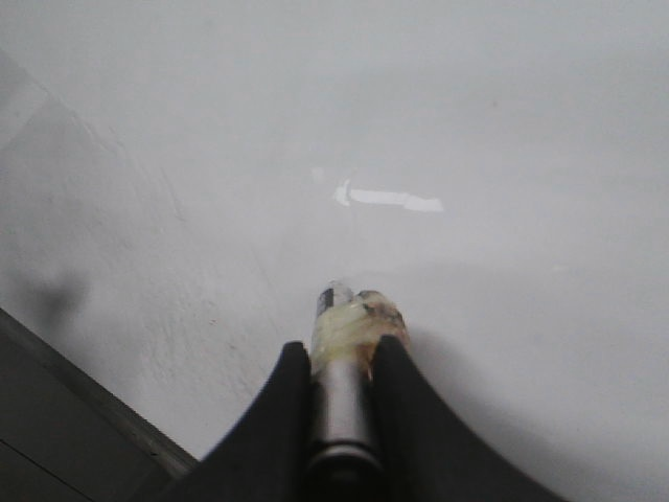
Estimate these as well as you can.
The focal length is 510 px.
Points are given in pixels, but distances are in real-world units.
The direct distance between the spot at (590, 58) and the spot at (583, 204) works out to 4 cm.
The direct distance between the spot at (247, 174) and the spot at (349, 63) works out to 8 cm.
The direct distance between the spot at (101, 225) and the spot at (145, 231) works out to 6 cm.
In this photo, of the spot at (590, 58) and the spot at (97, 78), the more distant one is the spot at (97, 78).
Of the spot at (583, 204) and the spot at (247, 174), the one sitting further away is the spot at (247, 174).
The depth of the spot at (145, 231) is 33 cm.
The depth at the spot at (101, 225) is 37 cm.
